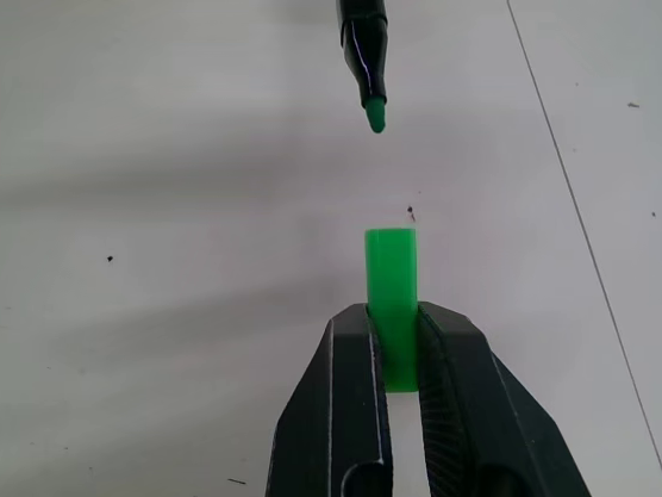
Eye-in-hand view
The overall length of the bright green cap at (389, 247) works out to 1.2 inches.
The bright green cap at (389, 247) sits 3.6 inches from the camera.
